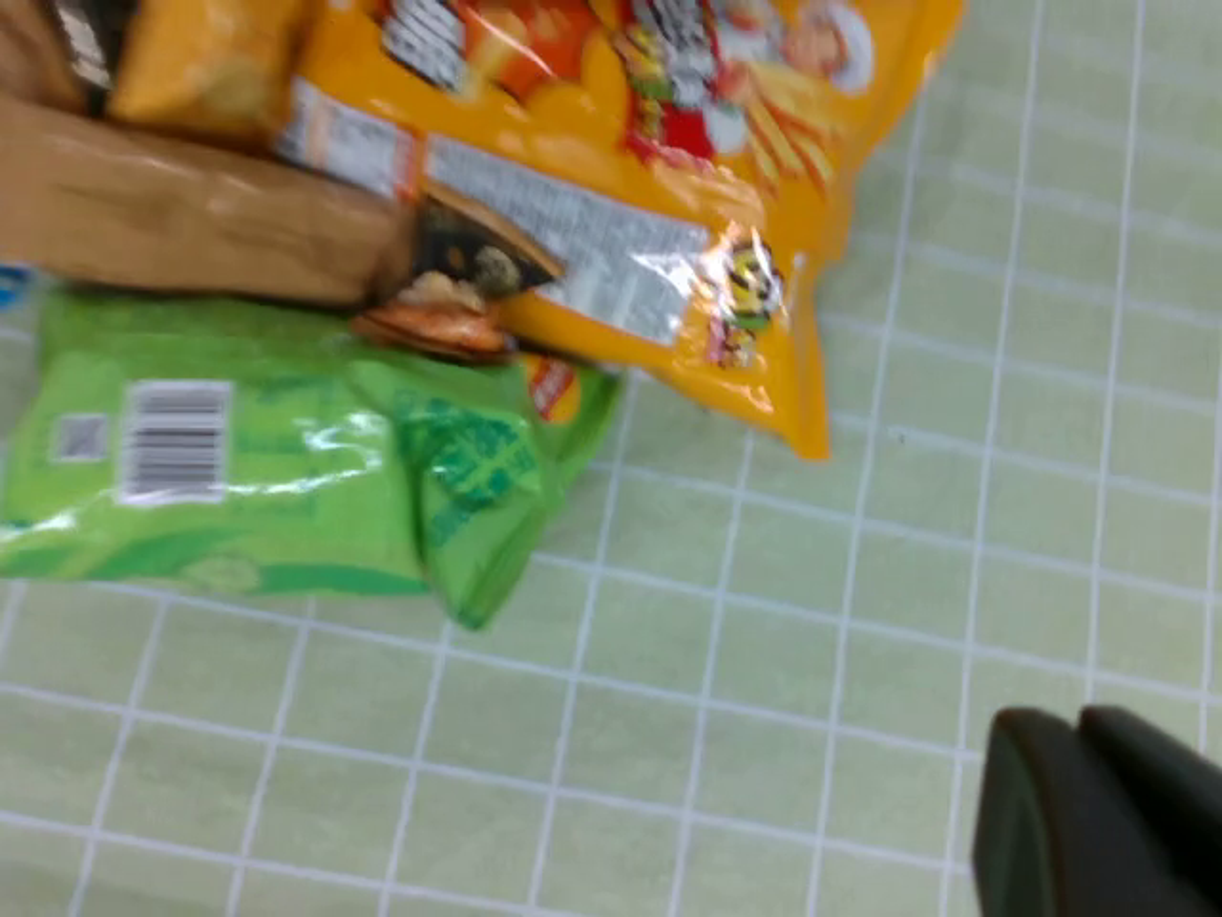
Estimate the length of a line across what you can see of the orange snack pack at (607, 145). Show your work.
Actual size ≈ 20.2 cm
Edges: (305, 54), (848, 218)
Size in pixels = √((848 − 305)² + (218 − 54)²) = 567 px
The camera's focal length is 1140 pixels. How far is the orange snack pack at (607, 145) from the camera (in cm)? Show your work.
Distance from the camera = focal length × actual size ÷ size in pixels = 1140 × 20.2 ÷ 567 = 40.6 cm
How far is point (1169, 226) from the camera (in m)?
0.522
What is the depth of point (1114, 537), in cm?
47.9
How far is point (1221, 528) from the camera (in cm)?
49.0
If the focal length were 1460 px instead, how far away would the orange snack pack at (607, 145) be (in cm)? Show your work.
Distance from the camera = focal length × actual size ÷ size in pixels = 1460 × 20.2 ÷ 567 = 52.0 cm
